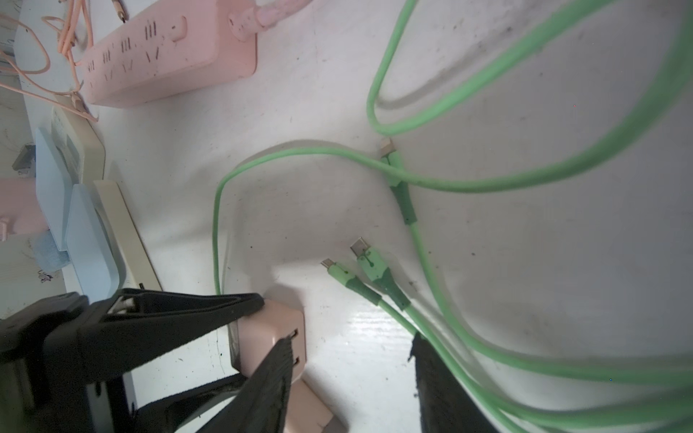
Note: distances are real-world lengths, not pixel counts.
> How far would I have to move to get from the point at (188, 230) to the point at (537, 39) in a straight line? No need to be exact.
Approximately 27 centimetres.
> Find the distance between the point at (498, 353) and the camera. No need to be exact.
Approximately 10 centimetres.
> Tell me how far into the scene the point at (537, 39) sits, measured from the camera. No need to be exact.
Approximately 9 centimetres.
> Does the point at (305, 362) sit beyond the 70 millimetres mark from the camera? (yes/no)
Yes.
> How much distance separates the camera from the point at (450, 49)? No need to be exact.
Approximately 10 centimetres.
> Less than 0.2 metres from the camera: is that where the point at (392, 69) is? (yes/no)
Yes.
